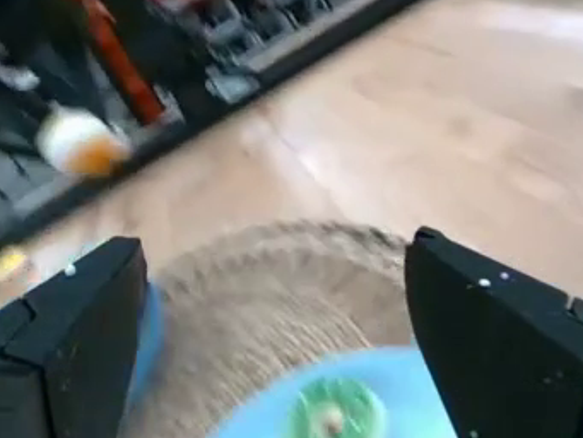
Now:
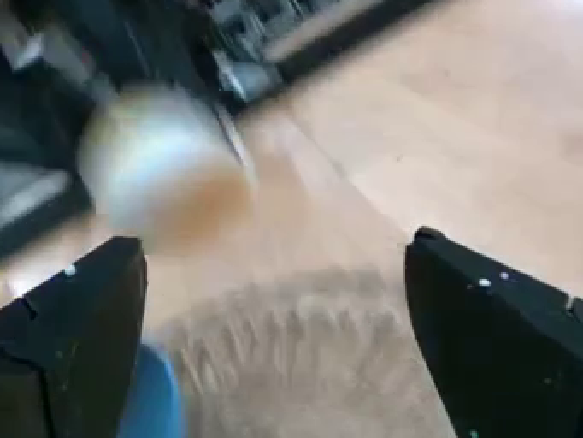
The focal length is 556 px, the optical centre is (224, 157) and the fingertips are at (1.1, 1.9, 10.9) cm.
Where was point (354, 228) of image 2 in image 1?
[302, 196]
